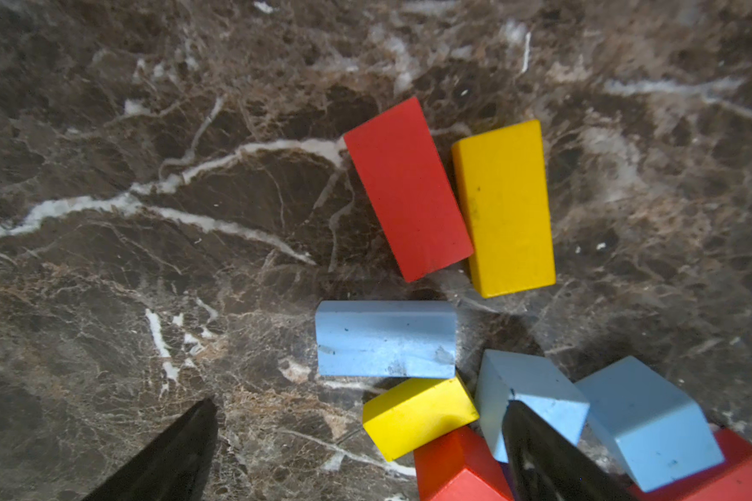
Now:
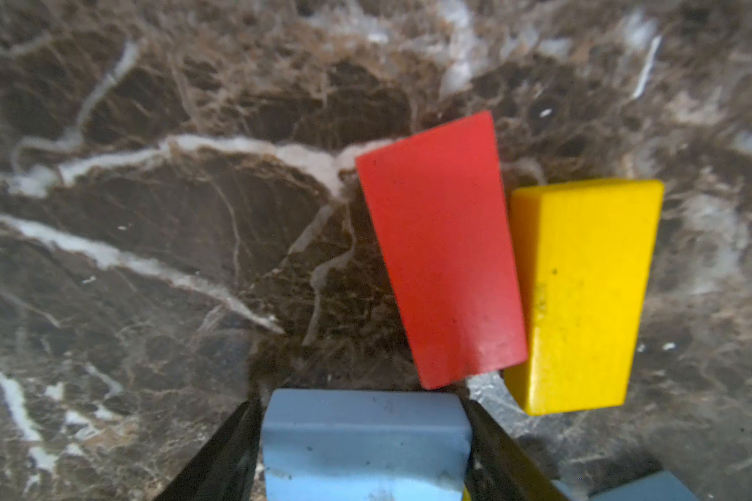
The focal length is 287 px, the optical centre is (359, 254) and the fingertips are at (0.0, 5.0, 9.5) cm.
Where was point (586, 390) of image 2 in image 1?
[523, 273]
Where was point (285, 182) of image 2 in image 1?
[308, 163]
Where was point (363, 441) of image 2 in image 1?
[381, 323]
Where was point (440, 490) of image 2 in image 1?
[439, 363]
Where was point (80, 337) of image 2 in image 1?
[193, 280]
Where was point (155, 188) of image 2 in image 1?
[234, 178]
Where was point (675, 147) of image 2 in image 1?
[561, 98]
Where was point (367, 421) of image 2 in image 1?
[383, 310]
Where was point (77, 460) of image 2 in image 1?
[191, 371]
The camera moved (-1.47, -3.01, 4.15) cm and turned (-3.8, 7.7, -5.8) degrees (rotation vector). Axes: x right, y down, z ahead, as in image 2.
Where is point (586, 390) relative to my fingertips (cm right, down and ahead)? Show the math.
Match in image 1: (523, 273)
Lens distortion: small
Without the rotation = (523, 273) rotated by (3.8, -7.7, 5.8) degrees = (473, 267)
Parallax in y = 267 − 390 = -123 px
Pixels from centre = 267 − 254 = 13 px
Depth = (focal length × move down − pixels from centre × move ahead) ÷ parallax = (287 × (-3.01) − 13 × 4.15) ÷ (-123) = (-863.87 − 53.95) ÷ (-123) = -917.82 ÷ (-123) = 7.5 cm
Right of the camera ≈ 5.9 cm
Down from the camera ≈ 3.3 cm
From the fingertips = (right, down, depth) − fingertips = (5.9, 3.3, 7.5) − (0.0, 5.0, 9.5) = (5.9, -1.7, -2.0) cm
Between the fingers? no
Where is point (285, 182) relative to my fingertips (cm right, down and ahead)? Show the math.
Match in image 1: (308, 163)
Lens distortion: small, but non-square pixels can throw off triangulation
Depth by eye ≈ 7.6 cm
Right of the camera = (x − centre x) × depth ÷ focal length = (285 − 359) × 7.6 ÷ 287 = -2.0 cm
Down from the camera = (y − centre y) × depth ÷ focal length = (182 − 254) × 7.6 ÷ 287 = -1.9 cm
From the fingertips = (right, down, depth) − fingertips = (-2.0, -1.9, 7.6) − (0.0, 5.0, 9.5) = (-2.0, -6.9, -1.9) cm
Between the fingers? no
